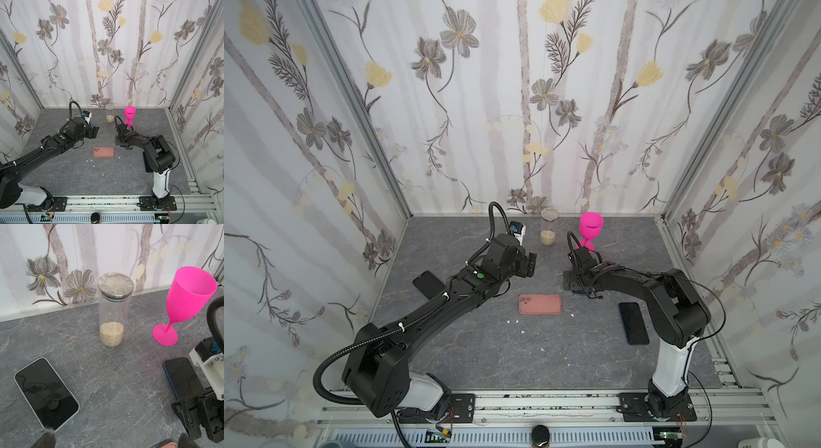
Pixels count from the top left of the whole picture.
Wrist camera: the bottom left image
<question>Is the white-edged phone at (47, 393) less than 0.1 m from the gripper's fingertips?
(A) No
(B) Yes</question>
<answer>(A) No</answer>
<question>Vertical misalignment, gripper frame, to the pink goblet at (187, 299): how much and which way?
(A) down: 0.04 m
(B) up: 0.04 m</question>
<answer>(B) up: 0.04 m</answer>
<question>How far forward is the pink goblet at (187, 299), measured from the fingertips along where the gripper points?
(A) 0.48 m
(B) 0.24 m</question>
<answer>(B) 0.24 m</answer>
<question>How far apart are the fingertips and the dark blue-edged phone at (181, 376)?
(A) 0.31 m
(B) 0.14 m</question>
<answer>(A) 0.31 m</answer>
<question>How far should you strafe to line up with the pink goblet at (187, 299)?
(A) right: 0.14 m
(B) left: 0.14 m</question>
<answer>(A) right: 0.14 m</answer>
